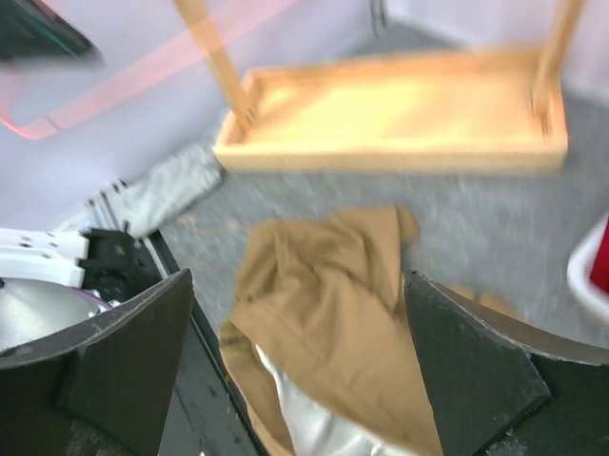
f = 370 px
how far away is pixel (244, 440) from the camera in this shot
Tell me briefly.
It's 46.2 centimeters away.
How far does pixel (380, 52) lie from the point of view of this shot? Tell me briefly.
About 80.6 centimeters from the camera.
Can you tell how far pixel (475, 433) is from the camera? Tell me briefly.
Pixel (475, 433) sits about 9.0 centimeters away.
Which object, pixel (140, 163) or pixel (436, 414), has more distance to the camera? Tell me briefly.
The farther one is pixel (140, 163).
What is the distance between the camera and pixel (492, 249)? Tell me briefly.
Roughly 50.8 centimeters.
